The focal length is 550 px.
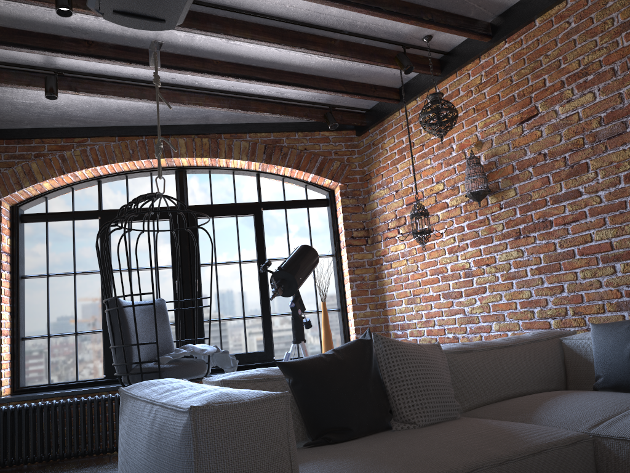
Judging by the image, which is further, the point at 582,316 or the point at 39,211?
the point at 39,211

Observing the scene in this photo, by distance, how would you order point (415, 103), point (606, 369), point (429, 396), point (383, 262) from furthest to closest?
point (383, 262) → point (415, 103) → point (606, 369) → point (429, 396)

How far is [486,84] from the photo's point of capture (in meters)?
3.77

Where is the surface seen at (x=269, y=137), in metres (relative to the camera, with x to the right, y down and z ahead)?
(-0.42, -0.95, 5.05)

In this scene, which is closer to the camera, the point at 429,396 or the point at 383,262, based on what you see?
the point at 429,396

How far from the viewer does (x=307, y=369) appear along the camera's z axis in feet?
6.66

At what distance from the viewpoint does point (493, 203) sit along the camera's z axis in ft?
12.2

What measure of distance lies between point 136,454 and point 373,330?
3.42m

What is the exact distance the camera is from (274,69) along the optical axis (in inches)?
159

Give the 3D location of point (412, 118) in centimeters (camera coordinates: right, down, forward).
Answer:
(80, -100, 449)

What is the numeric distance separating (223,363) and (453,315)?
1.74 meters

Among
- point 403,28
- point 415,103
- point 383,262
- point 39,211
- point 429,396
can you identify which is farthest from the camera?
point 39,211

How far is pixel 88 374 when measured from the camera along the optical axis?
38.6 metres

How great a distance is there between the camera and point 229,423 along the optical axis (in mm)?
1274

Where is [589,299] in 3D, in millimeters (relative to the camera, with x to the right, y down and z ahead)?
(1559, 335, 3104)

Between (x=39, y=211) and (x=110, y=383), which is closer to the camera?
(x=110, y=383)

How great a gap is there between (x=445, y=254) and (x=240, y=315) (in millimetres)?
38793

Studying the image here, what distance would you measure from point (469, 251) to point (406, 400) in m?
2.08

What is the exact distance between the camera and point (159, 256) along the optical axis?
137ft

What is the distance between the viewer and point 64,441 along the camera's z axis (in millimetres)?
4130

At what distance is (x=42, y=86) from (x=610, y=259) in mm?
3750

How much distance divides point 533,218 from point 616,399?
1505 millimetres

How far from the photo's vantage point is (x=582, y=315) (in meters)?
3.15
